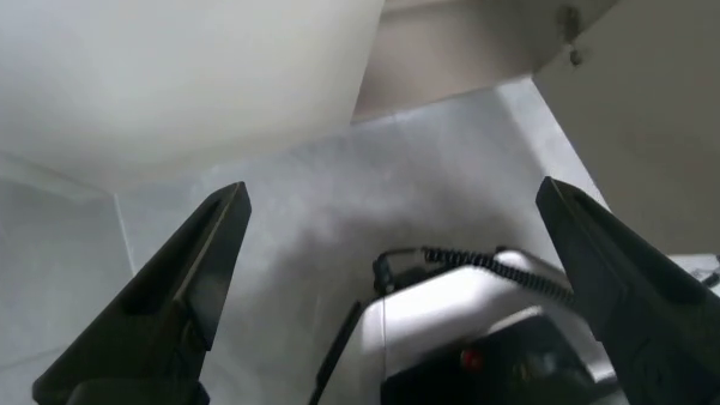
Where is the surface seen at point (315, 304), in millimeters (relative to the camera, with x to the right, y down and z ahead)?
(-78, 181, 697)

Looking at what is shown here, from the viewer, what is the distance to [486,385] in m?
0.488

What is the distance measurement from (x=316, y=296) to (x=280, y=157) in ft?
0.836

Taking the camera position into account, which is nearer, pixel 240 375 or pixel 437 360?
pixel 437 360

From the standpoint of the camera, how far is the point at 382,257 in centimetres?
55.4

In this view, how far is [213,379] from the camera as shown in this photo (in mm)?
658

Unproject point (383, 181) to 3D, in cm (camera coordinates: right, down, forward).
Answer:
(4.5, -3.9, 72.8)

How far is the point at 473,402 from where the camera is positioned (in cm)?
47.9

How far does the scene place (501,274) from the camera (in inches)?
20.56

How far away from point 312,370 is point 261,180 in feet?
1.137

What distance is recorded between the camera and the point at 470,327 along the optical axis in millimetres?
522

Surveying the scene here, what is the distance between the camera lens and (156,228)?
2.149 ft

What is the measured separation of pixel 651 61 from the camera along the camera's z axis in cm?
53.2

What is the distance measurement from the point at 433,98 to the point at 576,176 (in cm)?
38.3

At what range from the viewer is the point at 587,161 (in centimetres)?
71.7

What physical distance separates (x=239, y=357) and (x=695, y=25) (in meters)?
0.799

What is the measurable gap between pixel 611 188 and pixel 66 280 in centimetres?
82.6

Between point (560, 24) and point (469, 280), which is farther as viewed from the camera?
point (560, 24)

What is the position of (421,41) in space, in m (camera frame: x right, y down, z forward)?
(0.101, -0.265, 0.649)

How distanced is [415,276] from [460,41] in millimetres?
401

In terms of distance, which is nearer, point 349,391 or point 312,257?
point 349,391
